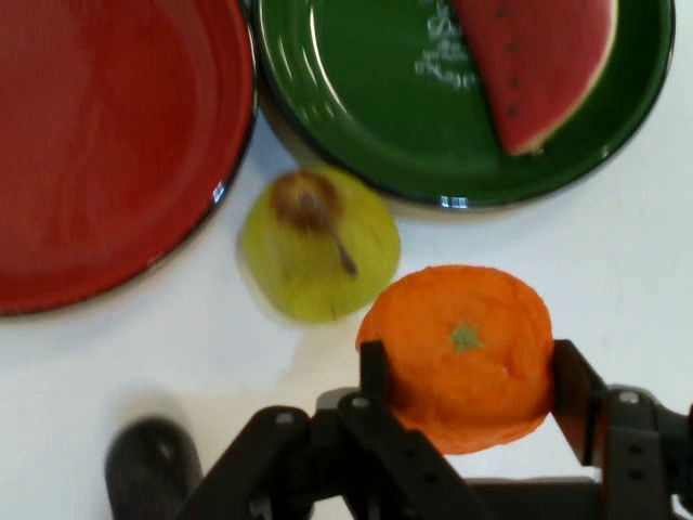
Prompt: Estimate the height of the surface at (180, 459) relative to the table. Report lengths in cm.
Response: 3.4

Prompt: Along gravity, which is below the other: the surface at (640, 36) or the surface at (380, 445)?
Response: surface at (640, 36)

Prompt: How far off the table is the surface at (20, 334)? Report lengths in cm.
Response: 0.0

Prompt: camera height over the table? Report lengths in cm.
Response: 35.1

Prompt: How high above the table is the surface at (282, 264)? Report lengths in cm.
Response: 6.9

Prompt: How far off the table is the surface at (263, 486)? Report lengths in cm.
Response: 23.4

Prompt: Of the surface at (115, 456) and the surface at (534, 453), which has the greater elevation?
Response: surface at (115, 456)

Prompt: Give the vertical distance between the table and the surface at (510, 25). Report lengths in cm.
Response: 2.8

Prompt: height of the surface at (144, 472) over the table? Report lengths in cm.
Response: 4.1

